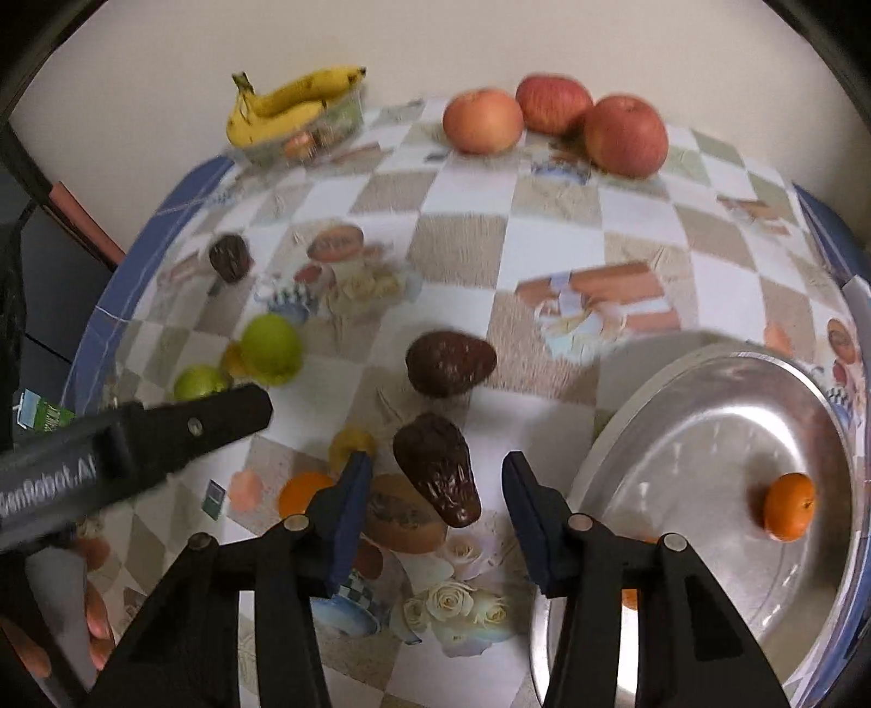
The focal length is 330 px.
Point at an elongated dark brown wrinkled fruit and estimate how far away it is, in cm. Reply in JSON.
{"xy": [430, 451], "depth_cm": 14.4}
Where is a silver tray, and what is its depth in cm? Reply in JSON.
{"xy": [687, 458], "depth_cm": 13.7}
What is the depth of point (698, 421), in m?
0.140
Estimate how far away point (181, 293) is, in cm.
28.6
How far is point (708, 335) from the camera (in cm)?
15.4
